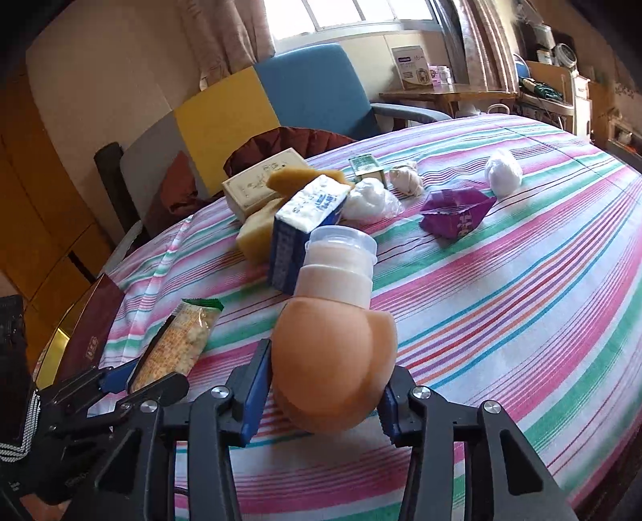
How far off is the spot at (187, 95) from whoever took this picture?
Roughly 82.7 cm.

Say the depth of the spot at (295, 436).
Roughly 10.8 cm.

How far away from the viewer does the spot at (241, 260) sit?
Roughly 24.5 cm.

Estimate the camera's range to the spot at (343, 475).
Roughly 8.7 cm.

Quick one: depth of the spot at (516, 233)?
Roughly 14.9 cm.

What's the depth to the spot at (398, 404)?
Roughly 7.3 cm.

